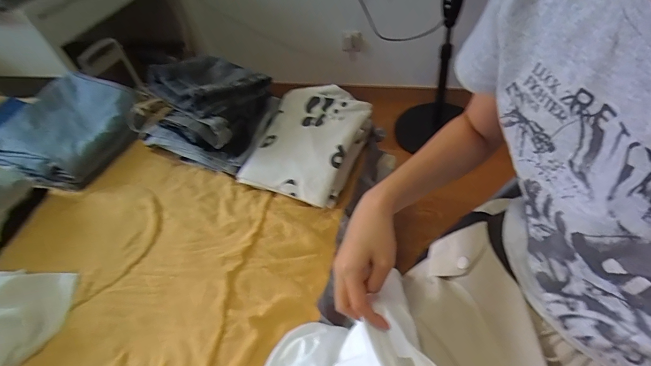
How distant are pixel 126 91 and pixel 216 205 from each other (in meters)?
0.385

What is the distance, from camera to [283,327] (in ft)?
1.695

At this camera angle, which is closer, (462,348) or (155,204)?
(462,348)

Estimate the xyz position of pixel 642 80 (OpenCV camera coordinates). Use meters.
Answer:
(0.174, -0.056, 0.185)

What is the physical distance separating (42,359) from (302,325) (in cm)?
40.0

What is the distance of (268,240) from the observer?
61.1 cm

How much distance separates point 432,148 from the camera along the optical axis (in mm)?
444

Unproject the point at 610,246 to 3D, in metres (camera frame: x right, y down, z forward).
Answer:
(0.188, 0.041, 0.221)

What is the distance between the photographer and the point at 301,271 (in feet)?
1.904

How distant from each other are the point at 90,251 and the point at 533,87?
0.816 m

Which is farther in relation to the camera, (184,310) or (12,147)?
(12,147)

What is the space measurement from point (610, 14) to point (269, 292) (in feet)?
1.699

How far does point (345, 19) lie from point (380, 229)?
1.276 m

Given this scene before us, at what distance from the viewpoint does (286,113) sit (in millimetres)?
728

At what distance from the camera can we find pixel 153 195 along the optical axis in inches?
28.30

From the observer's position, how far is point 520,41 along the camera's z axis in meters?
0.262

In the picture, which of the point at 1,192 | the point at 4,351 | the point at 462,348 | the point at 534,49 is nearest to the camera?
the point at 534,49

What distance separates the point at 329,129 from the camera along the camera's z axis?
67.5 cm

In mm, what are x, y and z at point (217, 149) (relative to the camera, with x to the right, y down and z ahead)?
(-214, -66, 666)

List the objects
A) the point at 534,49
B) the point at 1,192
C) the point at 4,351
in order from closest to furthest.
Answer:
the point at 534,49 → the point at 4,351 → the point at 1,192

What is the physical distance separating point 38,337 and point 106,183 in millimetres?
325

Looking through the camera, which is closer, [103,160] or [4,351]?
[4,351]

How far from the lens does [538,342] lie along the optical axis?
1.093ft
